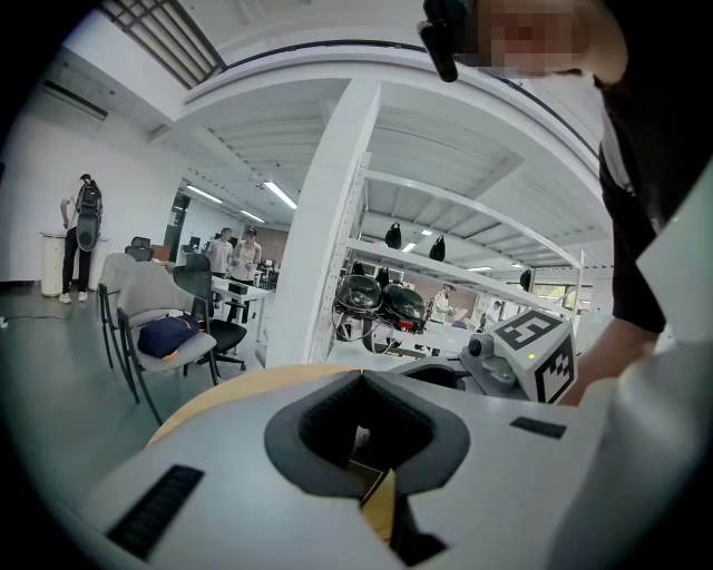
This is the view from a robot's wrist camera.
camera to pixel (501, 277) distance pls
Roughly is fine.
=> approx. 390 cm
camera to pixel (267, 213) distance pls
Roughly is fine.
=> approx. 427 cm
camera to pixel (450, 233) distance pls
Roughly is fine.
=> approx. 142 cm
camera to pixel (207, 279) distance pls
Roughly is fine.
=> approx. 144 cm
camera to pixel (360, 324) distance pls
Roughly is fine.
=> approx. 91 cm
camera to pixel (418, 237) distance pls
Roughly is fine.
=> approx. 396 cm
